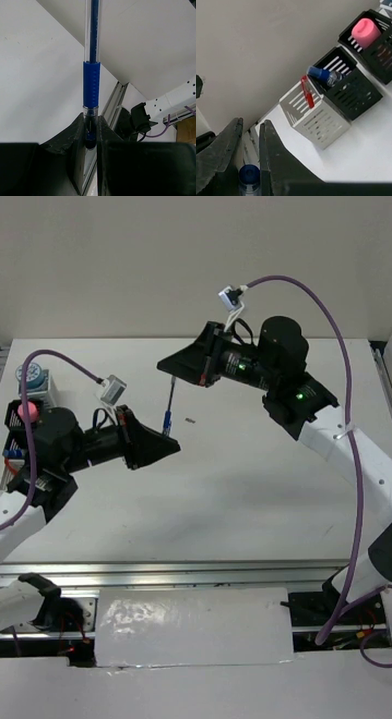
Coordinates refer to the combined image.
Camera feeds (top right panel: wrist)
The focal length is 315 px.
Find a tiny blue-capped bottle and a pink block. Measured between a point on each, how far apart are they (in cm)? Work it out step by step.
Tiny blue-capped bottle: at (322, 74), depth ≈ 59.0 cm
Pink block: at (365, 31), depth ≈ 53.8 cm
Difference in the image plane ≈ 9.6 cm
Depth difference = 59.0 − 53.8 = 5.2 cm
Straight-line distance = √(difference in the image plane² + depth difference²) = √(9.6² + 5.2²) = 10.9 cm
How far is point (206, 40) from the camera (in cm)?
69.9
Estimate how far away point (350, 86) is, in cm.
56.0
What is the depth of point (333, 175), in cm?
57.8
